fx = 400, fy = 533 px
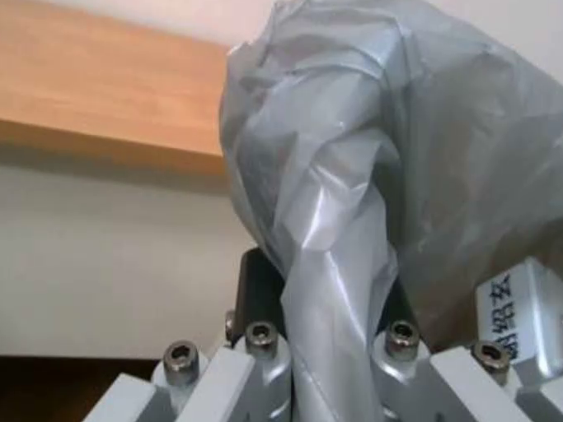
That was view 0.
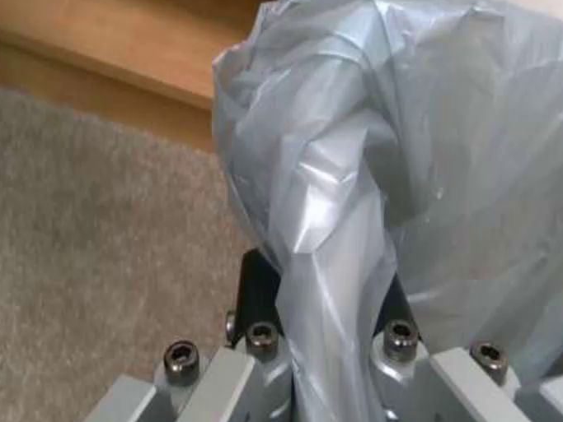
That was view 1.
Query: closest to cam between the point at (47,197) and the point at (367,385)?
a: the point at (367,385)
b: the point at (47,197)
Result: a
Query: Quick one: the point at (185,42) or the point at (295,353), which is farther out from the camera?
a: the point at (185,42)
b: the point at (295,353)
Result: a
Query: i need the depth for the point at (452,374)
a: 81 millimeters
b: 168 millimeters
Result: a
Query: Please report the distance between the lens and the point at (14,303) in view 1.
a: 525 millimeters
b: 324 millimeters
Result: b
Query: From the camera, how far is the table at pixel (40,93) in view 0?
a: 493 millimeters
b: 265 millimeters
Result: b
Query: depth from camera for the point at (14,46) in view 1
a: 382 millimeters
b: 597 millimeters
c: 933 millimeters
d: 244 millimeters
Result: a
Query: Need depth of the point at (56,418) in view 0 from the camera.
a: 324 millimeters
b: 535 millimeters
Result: b
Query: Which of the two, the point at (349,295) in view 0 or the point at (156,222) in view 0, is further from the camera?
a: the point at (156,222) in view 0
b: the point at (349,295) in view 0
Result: a
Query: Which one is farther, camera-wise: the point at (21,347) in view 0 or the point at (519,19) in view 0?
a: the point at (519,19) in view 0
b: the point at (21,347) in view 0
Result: a
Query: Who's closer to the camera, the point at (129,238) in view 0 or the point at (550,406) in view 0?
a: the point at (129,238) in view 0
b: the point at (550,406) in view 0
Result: b
